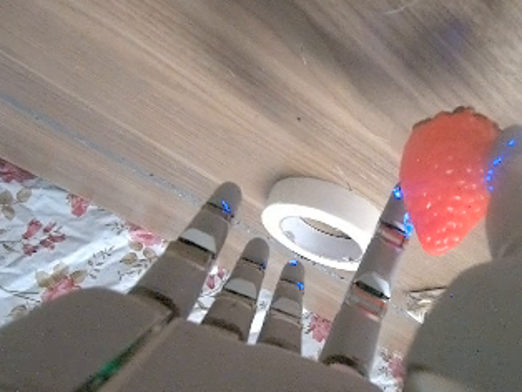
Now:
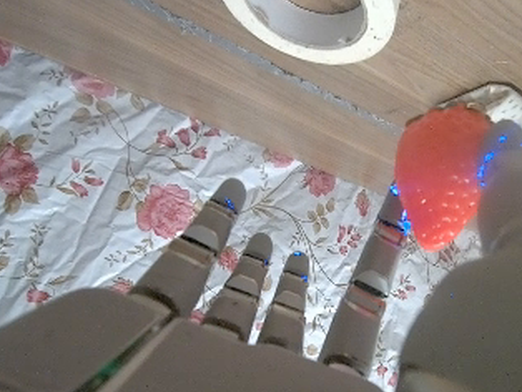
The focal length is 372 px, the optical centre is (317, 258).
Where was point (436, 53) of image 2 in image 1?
[415, 269]
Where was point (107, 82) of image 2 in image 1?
[156, 234]
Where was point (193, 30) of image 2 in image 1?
[236, 224]
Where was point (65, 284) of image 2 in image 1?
out of view
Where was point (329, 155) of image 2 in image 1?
[330, 308]
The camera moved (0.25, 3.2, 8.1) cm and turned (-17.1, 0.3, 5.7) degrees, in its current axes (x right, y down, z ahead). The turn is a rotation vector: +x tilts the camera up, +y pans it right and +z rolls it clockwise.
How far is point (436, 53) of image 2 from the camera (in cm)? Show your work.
Match in image 1: (415, 269)
Lens distortion: small, but non-square pixels can throw off triangulation
Depth: about 27.9 cm
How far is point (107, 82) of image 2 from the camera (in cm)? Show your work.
Match in image 1: (156, 234)
Lens distortion: small, but non-square pixels can throw off triangulation
Depth: about 51.4 cm
